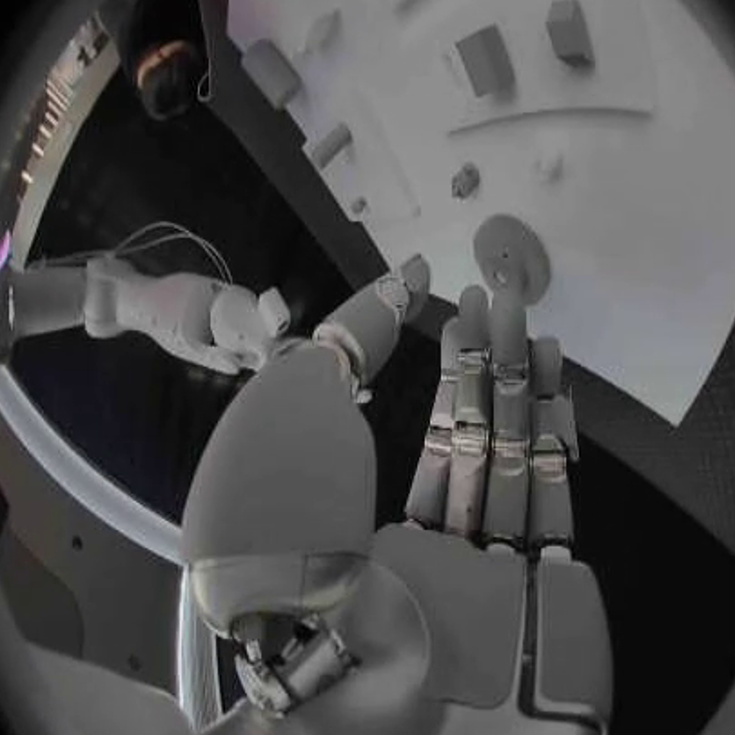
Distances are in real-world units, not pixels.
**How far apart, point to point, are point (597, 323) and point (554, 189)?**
roughly 7.9 centimeters

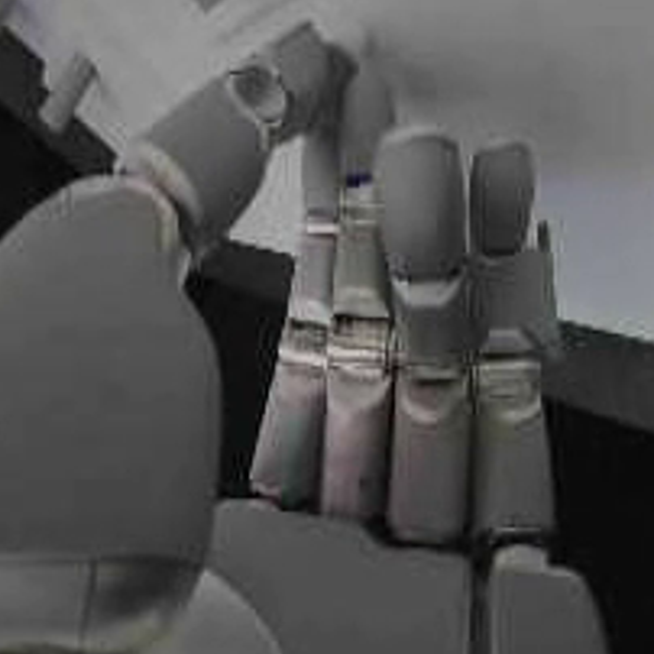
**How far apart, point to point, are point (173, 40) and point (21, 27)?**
roughly 17.3 centimeters

